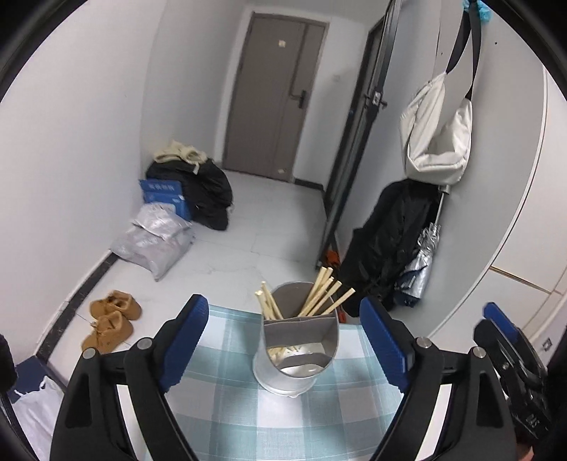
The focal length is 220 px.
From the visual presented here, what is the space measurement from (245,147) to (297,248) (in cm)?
150.0

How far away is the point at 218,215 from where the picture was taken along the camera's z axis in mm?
1310

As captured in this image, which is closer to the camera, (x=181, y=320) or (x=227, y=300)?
(x=181, y=320)

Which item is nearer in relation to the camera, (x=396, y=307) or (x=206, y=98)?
(x=396, y=307)

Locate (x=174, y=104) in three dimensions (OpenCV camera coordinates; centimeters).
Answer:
(-72.7, -91.7, 111.5)

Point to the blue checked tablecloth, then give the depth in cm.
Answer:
(245, 411), 26.6 cm

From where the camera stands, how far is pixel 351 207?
123.7 cm

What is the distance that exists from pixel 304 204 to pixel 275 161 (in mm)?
707

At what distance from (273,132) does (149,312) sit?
6.855ft

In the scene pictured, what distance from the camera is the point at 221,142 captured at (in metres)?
2.212

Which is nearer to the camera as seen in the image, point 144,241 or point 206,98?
point 144,241

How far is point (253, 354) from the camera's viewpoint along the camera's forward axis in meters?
0.363

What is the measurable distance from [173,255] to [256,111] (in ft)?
5.968

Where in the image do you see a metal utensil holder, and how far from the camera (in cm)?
(296, 355), 27.0 cm

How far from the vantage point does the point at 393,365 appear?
0.067 m

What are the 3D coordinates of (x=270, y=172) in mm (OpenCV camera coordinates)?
(-142, -801, 2438)

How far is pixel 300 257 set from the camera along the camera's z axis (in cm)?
134.5

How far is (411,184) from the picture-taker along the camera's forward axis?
0.489 meters

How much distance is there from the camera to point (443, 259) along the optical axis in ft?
1.446
